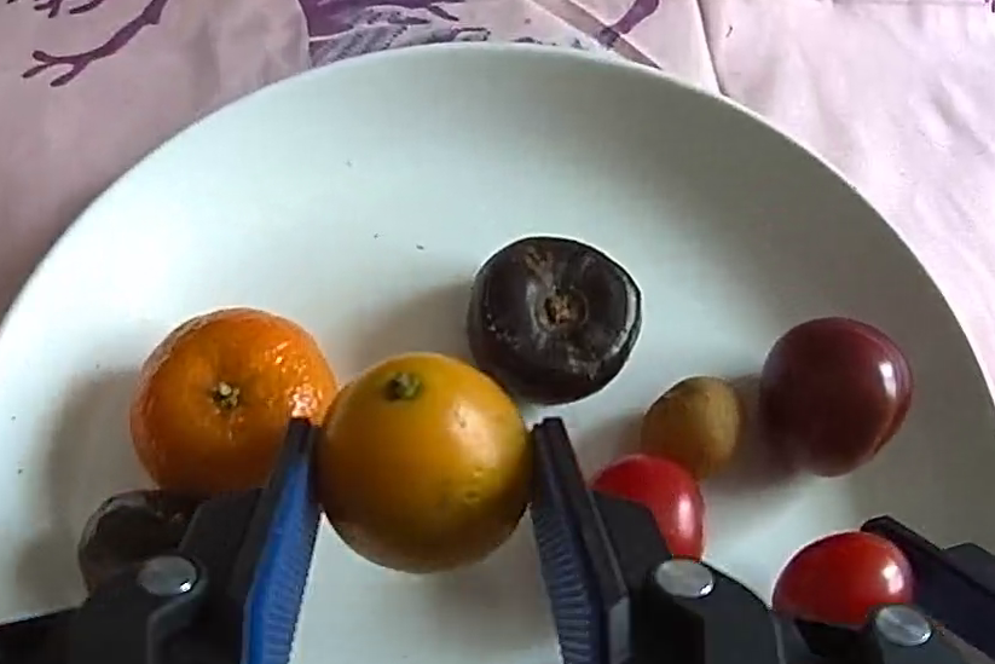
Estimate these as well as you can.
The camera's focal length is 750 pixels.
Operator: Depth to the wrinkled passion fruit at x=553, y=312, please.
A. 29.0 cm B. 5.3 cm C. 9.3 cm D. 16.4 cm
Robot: D
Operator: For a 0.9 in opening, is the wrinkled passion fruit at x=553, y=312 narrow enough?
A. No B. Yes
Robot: A
